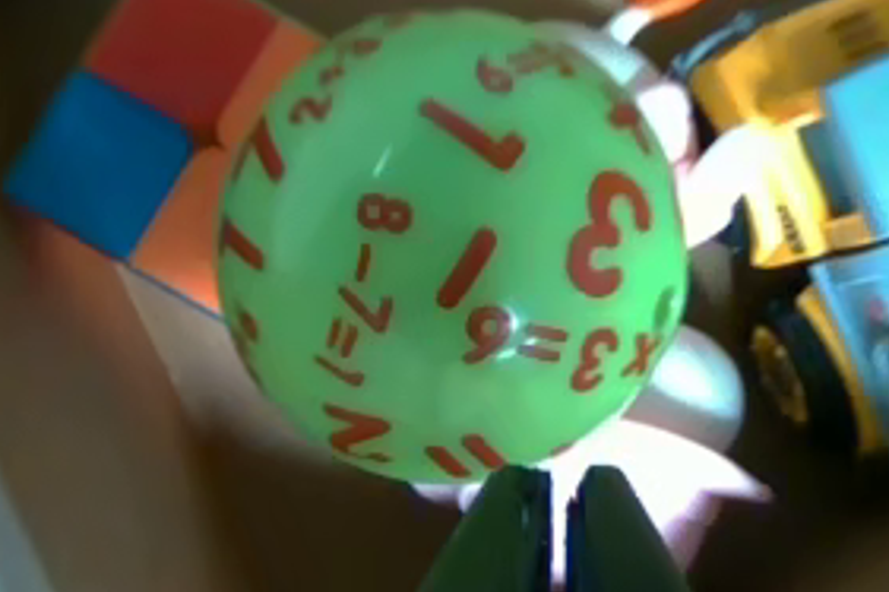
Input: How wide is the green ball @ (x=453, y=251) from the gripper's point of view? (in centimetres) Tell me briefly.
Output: The width of the green ball @ (x=453, y=251) is 5.7 centimetres.
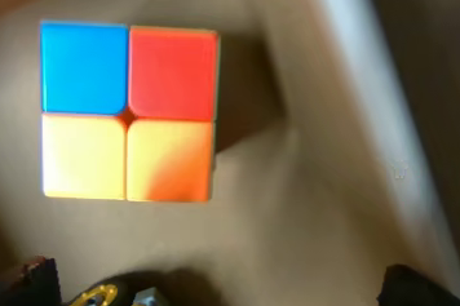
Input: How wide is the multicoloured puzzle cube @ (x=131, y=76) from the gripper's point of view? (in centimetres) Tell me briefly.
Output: The width of the multicoloured puzzle cube @ (x=131, y=76) is 4.4 centimetres.
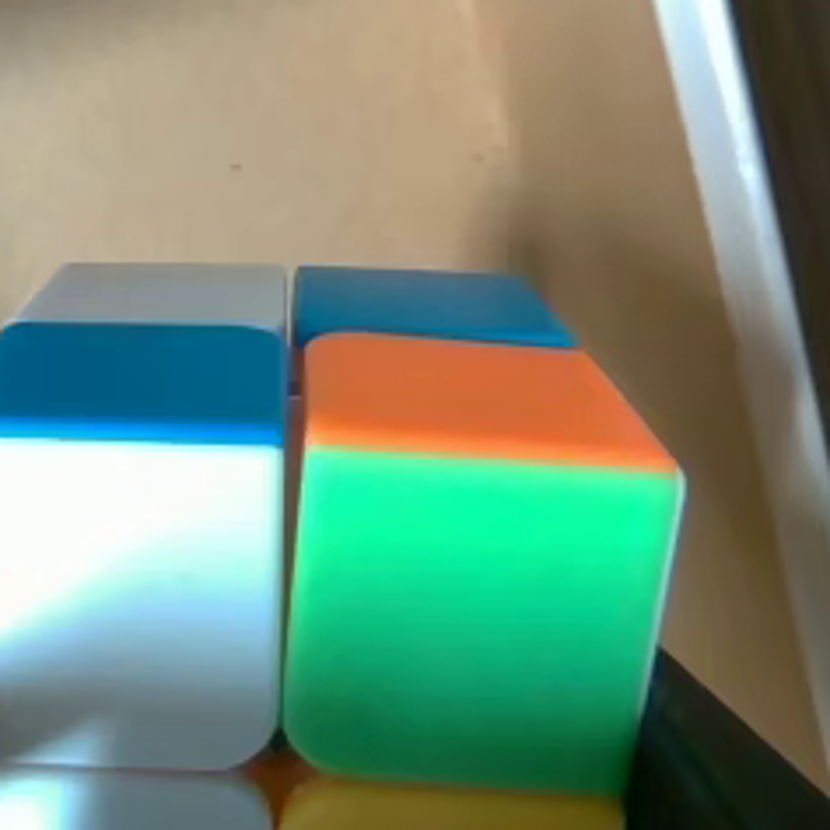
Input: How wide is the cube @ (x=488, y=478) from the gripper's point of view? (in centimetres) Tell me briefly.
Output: The width of the cube @ (x=488, y=478) is 2.4 centimetres.
